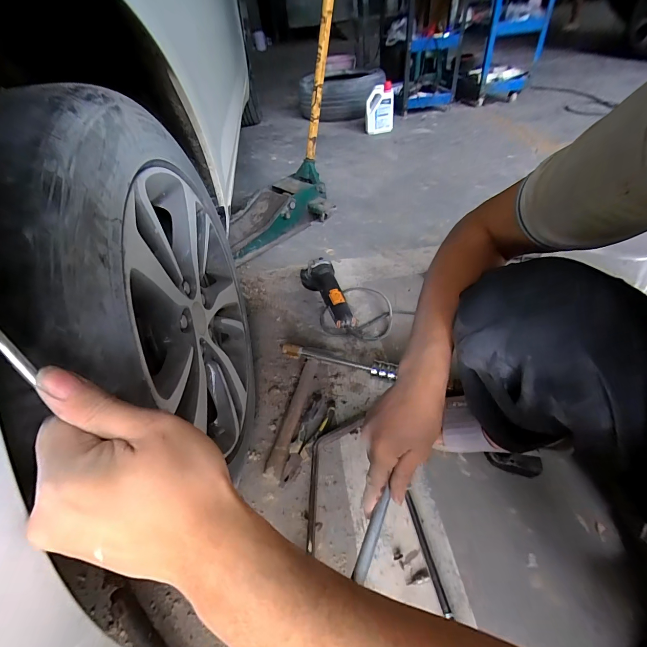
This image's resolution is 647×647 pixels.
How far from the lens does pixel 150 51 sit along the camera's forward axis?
419 mm

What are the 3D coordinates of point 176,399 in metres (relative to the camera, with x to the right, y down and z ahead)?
(-0.165, 0.086, 0.368)

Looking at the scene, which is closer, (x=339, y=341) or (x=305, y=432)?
(x=305, y=432)

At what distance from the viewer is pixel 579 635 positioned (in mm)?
419

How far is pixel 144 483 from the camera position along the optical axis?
15.3 cm

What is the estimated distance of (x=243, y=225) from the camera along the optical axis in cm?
129.4

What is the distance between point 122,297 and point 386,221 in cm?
121.8

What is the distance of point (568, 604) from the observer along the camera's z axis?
1.467ft

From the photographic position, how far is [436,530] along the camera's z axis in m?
0.54

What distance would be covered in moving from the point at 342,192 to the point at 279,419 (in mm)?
1401

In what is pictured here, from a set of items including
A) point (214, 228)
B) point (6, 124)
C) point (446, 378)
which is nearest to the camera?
point (6, 124)

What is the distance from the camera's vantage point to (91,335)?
0.811 ft

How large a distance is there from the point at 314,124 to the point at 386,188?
46.8 centimetres

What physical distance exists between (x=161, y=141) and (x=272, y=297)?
0.65 m

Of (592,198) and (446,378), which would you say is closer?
(592,198)

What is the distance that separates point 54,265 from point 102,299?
4.0 centimetres

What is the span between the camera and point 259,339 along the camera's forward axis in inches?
36.28

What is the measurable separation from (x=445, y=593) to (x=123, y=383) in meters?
0.53

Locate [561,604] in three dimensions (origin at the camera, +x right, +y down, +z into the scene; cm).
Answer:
(32.7, 38.6, 44.9)

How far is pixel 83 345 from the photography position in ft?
0.79

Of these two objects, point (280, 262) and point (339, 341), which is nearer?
point (339, 341)

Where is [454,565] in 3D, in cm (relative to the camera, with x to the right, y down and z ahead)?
(20.2, 37.3, 50.2)

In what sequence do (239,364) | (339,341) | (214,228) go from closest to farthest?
(214,228) → (239,364) → (339,341)
